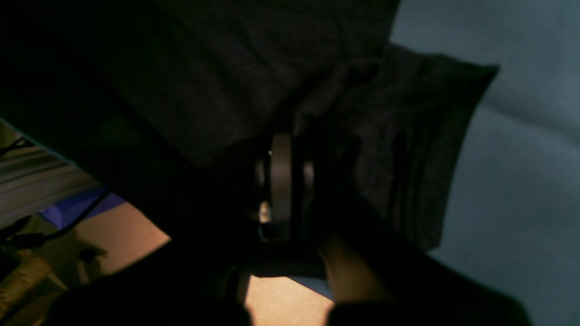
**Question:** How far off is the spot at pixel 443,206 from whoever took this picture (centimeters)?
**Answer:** Around 15.1 centimeters

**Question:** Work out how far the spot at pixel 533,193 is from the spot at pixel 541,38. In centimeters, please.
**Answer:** Around 8.8 centimeters

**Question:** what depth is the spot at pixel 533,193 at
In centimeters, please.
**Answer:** Around 14.9 centimeters

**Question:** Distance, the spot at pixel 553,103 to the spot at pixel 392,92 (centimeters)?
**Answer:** Around 8.9 centimeters

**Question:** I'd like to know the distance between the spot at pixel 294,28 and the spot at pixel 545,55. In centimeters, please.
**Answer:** Around 13.8 centimeters

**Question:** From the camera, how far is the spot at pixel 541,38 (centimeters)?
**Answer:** Around 13.1 centimeters

